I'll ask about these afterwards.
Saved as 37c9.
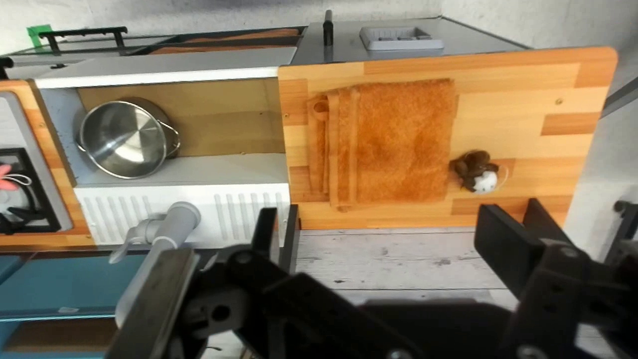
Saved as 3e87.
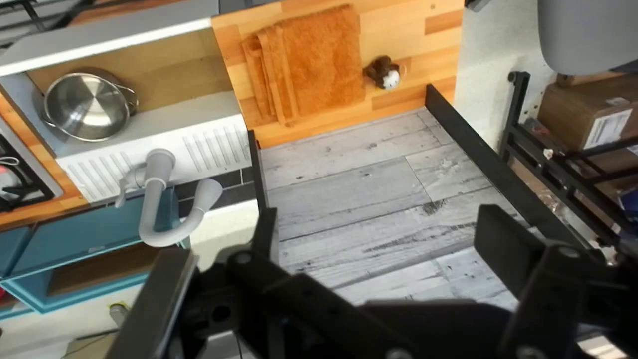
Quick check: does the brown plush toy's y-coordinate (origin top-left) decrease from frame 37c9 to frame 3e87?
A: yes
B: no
A
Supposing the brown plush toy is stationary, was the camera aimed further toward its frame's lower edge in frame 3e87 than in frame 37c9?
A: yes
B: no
A
